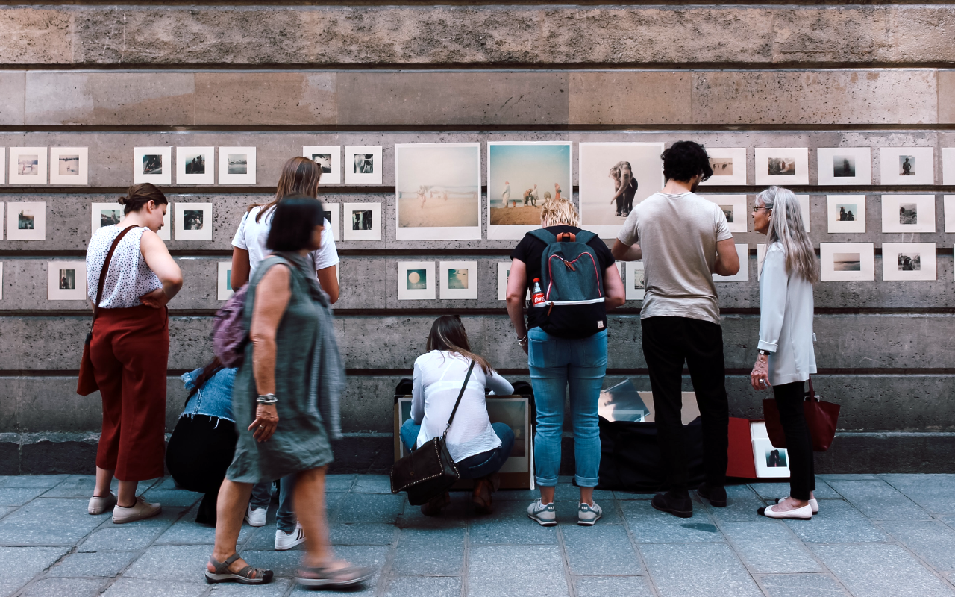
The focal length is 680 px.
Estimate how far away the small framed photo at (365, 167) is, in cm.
511.7
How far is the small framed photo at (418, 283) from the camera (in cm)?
512.5
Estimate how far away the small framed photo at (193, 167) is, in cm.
511.3
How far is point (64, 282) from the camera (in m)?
5.133
